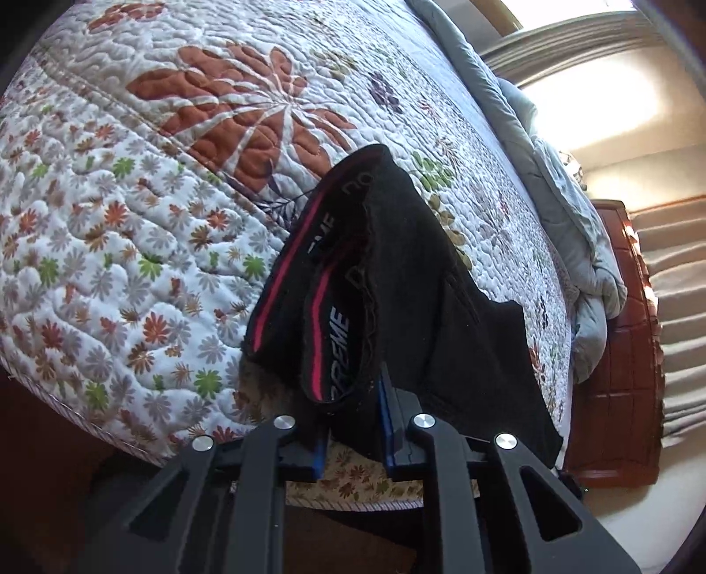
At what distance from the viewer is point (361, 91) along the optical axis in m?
0.234

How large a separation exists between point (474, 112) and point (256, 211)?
0.884m

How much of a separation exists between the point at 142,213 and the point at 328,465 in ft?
0.596

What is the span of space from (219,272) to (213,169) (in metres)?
0.063

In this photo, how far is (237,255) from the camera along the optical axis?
0.136 meters

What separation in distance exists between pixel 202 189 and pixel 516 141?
1073 millimetres

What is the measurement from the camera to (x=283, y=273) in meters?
0.148

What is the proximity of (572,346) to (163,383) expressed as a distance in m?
1.158

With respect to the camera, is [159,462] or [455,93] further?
[455,93]

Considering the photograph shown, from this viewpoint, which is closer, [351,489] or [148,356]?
[148,356]

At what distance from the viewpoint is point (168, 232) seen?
0.111m

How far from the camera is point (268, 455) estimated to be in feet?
0.200

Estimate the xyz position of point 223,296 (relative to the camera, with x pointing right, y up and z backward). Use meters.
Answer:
(-0.066, 0.003, -0.127)

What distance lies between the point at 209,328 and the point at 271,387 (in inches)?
1.77

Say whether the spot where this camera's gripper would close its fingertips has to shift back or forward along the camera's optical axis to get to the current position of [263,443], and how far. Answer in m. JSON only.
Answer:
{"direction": "back", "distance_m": 0.065}

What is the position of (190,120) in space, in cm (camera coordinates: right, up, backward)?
(-10.0, 11.2, -11.7)

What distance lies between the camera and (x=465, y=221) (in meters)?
0.331

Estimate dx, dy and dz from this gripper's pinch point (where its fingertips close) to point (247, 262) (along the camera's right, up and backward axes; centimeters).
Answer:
(-5.7, 5.6, -0.9)

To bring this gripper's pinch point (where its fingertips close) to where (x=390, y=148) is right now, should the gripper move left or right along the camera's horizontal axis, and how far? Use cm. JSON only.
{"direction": "right", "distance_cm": 3.9}

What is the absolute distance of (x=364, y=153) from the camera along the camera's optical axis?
0.150 m

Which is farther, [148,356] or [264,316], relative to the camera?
[264,316]

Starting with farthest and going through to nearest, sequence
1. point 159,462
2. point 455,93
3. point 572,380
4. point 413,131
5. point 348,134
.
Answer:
point 572,380 → point 455,93 → point 413,131 → point 348,134 → point 159,462

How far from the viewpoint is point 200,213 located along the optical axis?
0.406 feet

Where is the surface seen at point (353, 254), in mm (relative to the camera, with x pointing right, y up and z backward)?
(0, 28, -164)

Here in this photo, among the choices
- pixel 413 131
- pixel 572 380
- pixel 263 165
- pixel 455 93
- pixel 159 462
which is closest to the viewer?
pixel 159 462

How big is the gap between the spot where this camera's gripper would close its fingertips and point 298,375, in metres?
0.032

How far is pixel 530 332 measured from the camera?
0.449m
